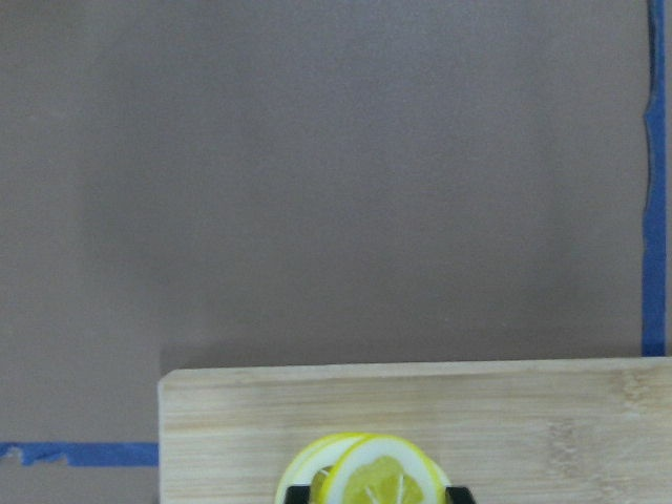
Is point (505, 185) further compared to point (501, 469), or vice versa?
point (505, 185)

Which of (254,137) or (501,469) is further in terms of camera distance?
(254,137)

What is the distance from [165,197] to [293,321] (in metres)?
0.076

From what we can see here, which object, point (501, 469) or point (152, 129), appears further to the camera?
point (152, 129)

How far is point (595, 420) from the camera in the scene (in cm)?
18.6

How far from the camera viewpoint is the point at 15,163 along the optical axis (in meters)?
0.206

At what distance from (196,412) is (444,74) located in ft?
0.560

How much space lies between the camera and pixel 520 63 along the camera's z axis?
20.6 centimetres

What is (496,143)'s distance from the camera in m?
0.206

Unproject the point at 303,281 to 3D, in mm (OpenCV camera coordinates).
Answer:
(-14, 13, 205)

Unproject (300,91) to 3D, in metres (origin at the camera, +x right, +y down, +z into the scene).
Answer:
(-0.015, -0.067, 0.206)

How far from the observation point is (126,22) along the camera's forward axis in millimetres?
206

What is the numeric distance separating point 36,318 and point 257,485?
0.116 m

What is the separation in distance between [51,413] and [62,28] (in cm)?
16.3

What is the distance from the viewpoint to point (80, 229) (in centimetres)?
20.6

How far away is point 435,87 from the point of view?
0.206 meters

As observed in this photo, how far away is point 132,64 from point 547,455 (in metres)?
0.231

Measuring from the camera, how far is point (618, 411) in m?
0.186

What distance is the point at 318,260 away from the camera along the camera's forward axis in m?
0.205

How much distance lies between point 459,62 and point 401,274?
0.093m

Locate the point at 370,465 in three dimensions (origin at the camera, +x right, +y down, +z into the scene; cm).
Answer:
(1.0, 6.9, 15.5)
